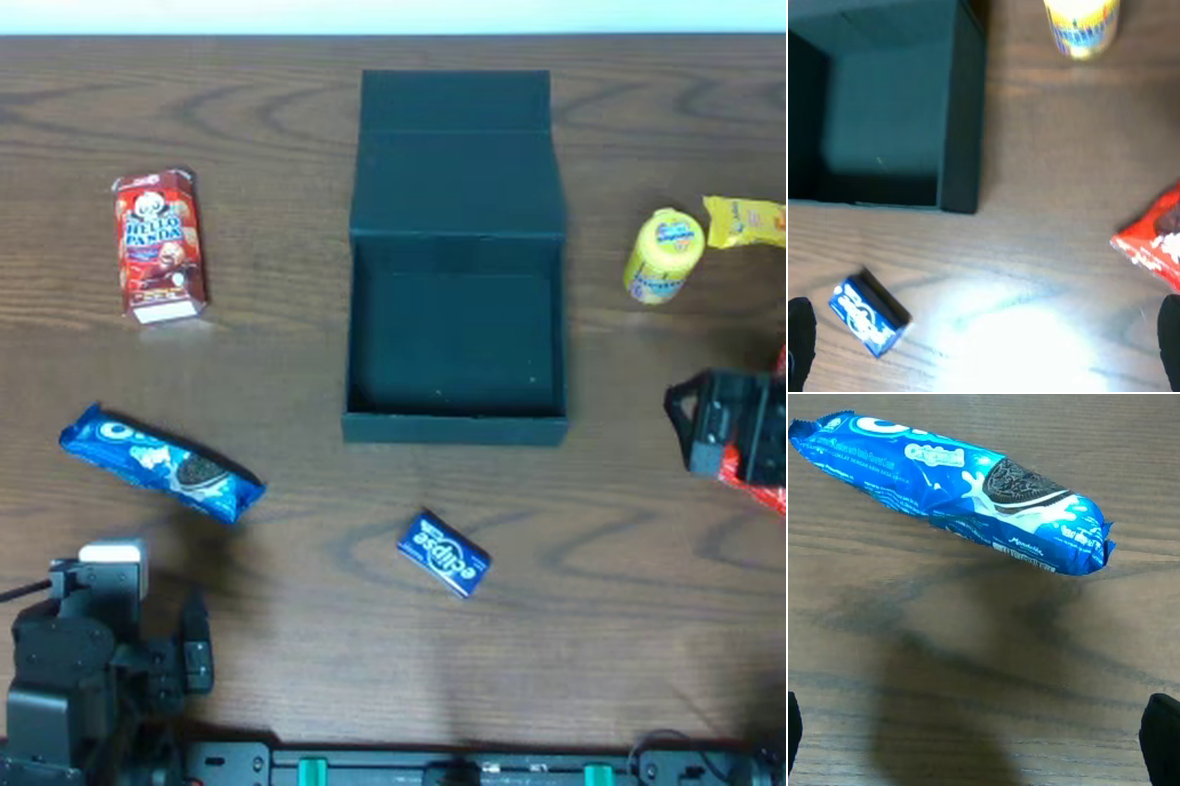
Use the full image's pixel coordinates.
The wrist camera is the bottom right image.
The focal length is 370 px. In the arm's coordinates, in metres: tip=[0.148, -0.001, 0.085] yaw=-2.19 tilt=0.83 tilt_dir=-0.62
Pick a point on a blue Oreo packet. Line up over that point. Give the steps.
Blue Oreo packet: pixel (947, 492)
Where the gripper would land: (966, 719)
Offset right in the image ≈ -0.011 m
Offset up in the image ≈ 0.110 m
Image right, in the arm's axes = (cos(yaw), sin(yaw)) = (cos(-2.19), sin(-2.19)) = (-0.580, -0.814)
Image up, in the arm's axes = (-sin(yaw), cos(yaw)) = (0.814, -0.580)
Move = offset right × image right + offset up × image up = -0.011 × (-0.580, -0.814) + 0.110 × (0.814, -0.580) = (0.096, -0.055) m
Goal = tip + move = (0.148, -0.001) + (0.096, -0.055) = (0.244, -0.056) m
Distance to move = √(0.096² + (-0.055)²) = 0.111 m
Already lined up (within 0.02 m)? 0.111 ≥ 0.02, so no
